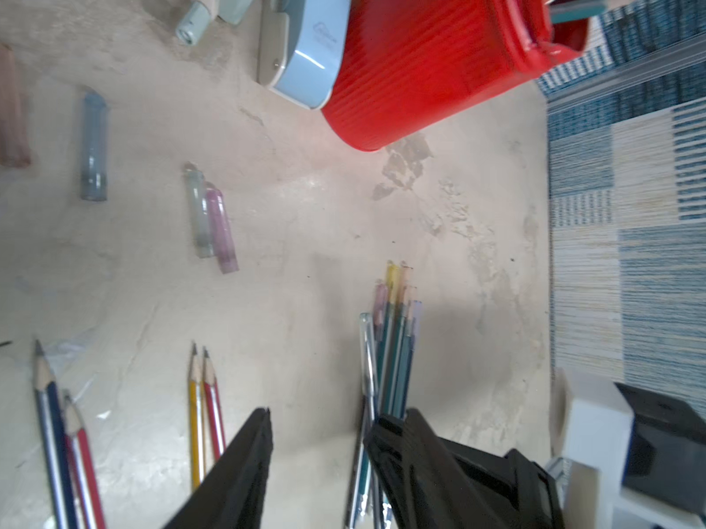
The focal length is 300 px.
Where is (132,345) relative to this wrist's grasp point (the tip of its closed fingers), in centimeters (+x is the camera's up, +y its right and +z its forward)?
(1.0, -10.5, 4.7)

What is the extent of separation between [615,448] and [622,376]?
2.075 ft

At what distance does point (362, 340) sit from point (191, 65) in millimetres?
213

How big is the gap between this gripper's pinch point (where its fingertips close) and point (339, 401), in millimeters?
144

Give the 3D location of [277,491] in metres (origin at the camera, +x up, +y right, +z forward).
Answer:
(-0.137, -0.049, 0.193)

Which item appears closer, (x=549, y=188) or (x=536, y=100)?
(x=536, y=100)

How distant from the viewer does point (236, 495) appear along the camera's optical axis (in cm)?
6.6

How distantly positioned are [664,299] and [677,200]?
0.551ft

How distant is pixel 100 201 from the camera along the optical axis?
0.136 metres

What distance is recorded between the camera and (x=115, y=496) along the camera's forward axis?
0.450 feet

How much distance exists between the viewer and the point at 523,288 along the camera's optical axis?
1.695 feet

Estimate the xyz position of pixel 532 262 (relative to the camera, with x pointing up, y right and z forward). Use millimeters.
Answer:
(5, 324, 553)

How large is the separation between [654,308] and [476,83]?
2.111ft

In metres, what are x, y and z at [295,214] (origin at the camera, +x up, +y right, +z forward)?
(0.034, -0.042, 0.210)

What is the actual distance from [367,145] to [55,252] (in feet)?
0.693

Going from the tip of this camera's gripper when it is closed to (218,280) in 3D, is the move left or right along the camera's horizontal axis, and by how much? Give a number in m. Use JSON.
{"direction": "left", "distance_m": 0.076}

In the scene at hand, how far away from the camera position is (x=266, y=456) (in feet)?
0.314

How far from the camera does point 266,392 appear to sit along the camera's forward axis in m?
0.190

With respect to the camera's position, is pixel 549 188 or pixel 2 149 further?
pixel 549 188

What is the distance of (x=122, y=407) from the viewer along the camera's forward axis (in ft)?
0.458

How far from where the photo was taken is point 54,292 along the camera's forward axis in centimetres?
12.4

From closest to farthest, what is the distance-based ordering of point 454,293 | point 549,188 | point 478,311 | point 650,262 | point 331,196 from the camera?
point 331,196 → point 454,293 → point 478,311 → point 650,262 → point 549,188

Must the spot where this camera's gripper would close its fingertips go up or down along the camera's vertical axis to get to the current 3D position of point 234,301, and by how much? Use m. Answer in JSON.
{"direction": "up", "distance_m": 0.027}

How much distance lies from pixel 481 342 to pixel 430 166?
0.225m

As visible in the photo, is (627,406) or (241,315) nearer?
(627,406)

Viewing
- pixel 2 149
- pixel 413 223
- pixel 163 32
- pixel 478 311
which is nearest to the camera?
pixel 2 149

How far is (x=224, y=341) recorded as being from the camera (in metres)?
0.173
